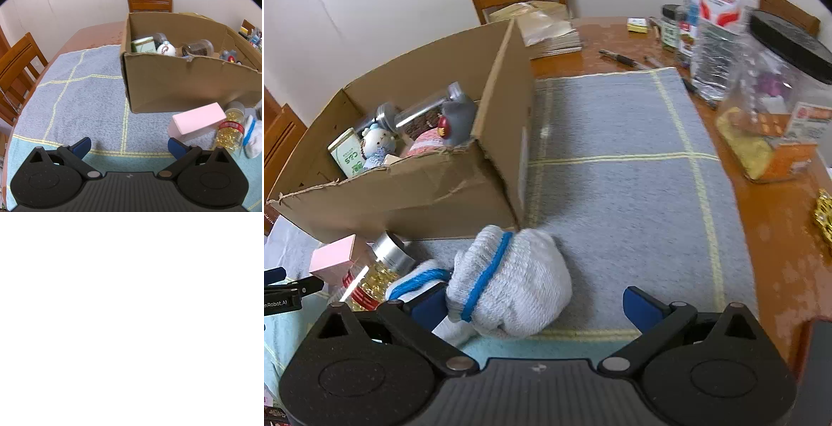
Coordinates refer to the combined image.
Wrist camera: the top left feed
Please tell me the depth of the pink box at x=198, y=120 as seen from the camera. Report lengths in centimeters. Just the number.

13.4

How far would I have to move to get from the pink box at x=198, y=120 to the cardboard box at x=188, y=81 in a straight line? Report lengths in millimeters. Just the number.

49

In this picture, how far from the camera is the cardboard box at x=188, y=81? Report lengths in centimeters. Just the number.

12.3

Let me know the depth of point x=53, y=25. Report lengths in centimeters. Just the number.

87.1

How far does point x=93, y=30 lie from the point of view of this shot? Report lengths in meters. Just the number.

0.462

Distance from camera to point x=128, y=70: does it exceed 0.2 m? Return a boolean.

False

